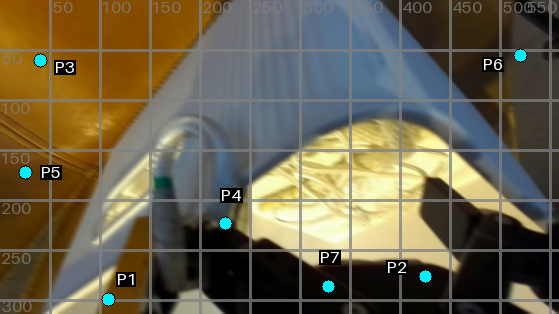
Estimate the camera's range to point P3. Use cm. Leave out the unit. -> 24.8
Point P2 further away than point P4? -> no
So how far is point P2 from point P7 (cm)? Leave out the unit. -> 3.3
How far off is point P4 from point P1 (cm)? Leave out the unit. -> 4.3
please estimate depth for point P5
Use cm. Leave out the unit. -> 26.8
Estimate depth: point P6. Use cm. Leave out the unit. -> 112.6
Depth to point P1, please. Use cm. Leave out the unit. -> 8.1
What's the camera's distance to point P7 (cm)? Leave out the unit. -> 7.5
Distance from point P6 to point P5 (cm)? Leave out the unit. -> 141.3
